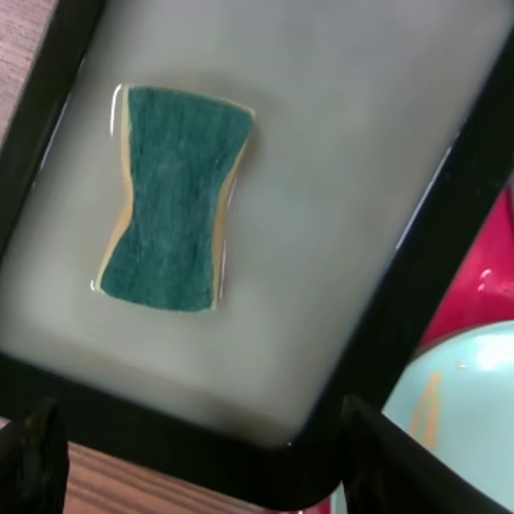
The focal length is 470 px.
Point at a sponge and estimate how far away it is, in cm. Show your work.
Location: (169, 197)
Endpoints: (145, 304), (187, 92)
Apparent span = sqrt((187 - 145)**2 + (304 - 92)**2) = 216 px
Real span ~ 8.6 cm
Depth = focal length * real span / apparent span = 470 * 8.6 / 216 = 18.7 cm
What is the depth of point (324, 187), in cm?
22.0
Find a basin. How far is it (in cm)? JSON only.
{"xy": [7, 214], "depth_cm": 19.7}
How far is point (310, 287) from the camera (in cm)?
22.9
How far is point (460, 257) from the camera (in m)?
0.197
